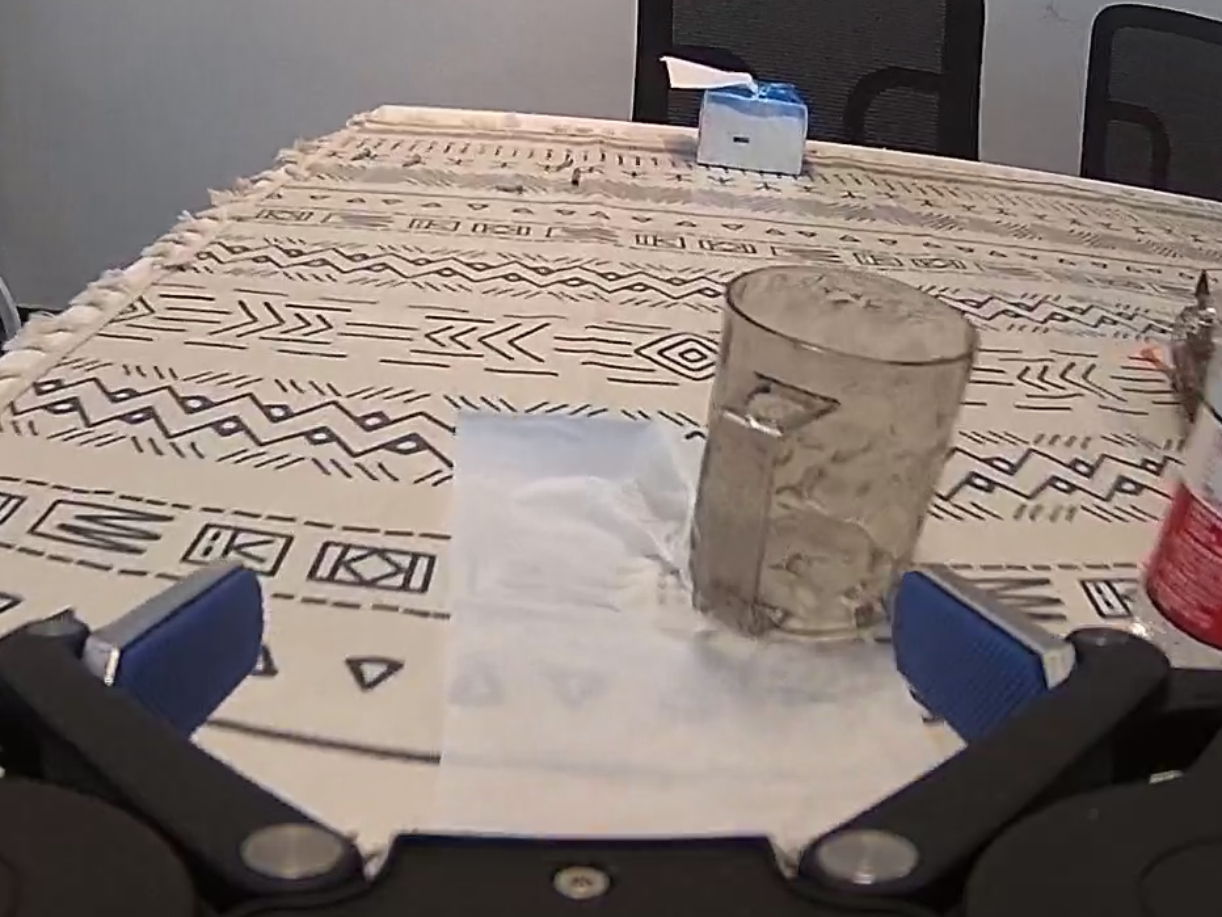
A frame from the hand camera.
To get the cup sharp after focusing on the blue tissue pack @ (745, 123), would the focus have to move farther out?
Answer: No
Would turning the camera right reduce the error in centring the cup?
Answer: Yes
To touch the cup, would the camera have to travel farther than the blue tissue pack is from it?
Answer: No
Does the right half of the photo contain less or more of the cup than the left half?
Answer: More
